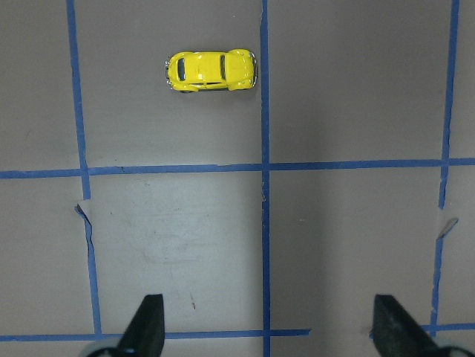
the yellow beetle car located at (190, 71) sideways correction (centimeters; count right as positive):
-7.2
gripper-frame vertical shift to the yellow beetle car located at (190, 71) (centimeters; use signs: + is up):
16.0
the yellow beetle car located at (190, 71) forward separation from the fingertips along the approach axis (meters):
0.271
